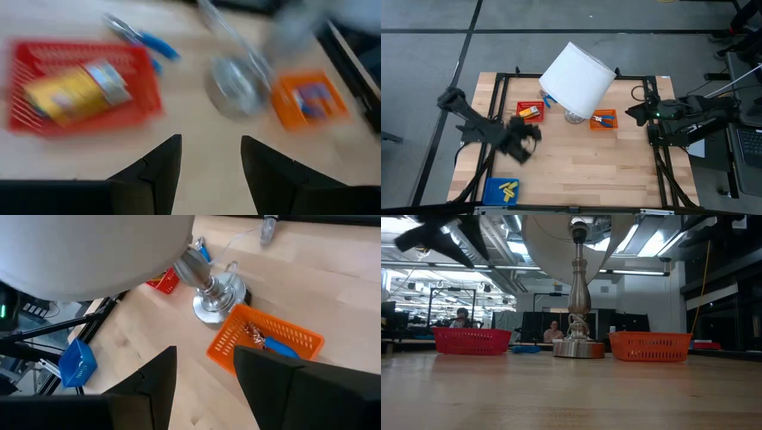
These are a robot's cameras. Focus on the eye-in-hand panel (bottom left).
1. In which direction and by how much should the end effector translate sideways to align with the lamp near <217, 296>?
right: 4.6 cm
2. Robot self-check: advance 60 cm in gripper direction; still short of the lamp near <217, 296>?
no
